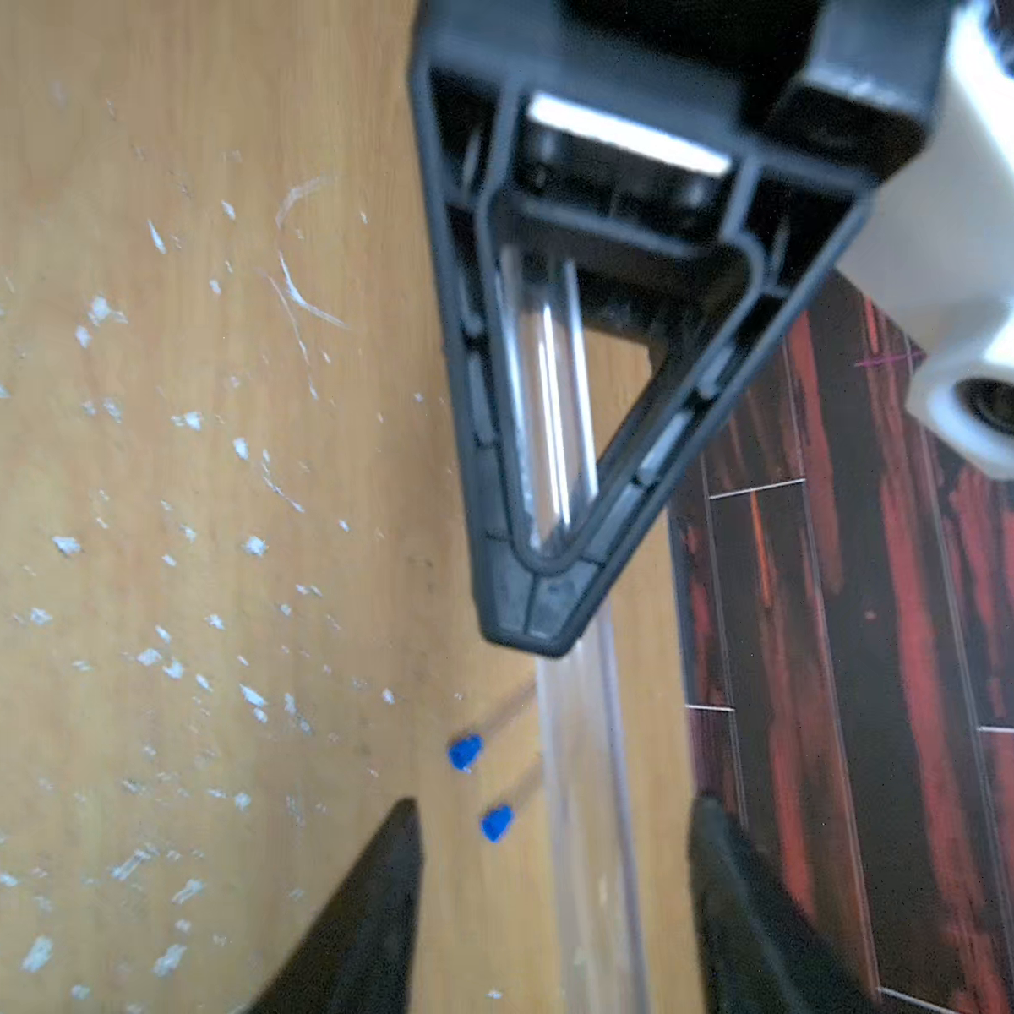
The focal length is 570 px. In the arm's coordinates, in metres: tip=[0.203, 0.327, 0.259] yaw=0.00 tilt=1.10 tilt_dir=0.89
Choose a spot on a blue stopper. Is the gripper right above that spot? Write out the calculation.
Blue stopper: pixel (496, 821)
Spot straight below the gripper: (103, 738)
Gap right in the picture ≈ 0.242 m
Gap up in the picture ≈ -0.062 m
Picture right, in the arm's axes = (cos(yaw), sin(yaw)) = (cos(0.00), sin(0.00)) = (1.000, 0.000)
Picture up, in the arm's axes = (-sin(yaw), cos(yaw)) = (0.000, 1.000)
Move = gap right * picture right + gap up * picture up = 0.242 * (1.000, 0.000) + (-0.062) * (0.000, 1.000) = (0.242, -0.062) m
Goal = tip + move = (0.203, 0.327) + (0.242, -0.062) = (0.445, 0.265) m
Length of the move = sqrt(0.242^2 + (-0.062)^2) = 0.250 m
Lined up (within 0.02 m)? 0.250 >= 0.02, so no
